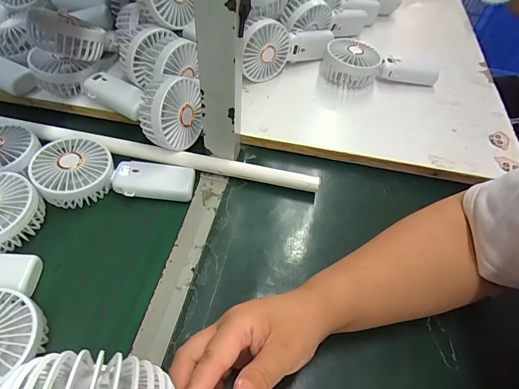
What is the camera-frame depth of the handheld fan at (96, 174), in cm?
43.0
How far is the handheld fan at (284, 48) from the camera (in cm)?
55.3
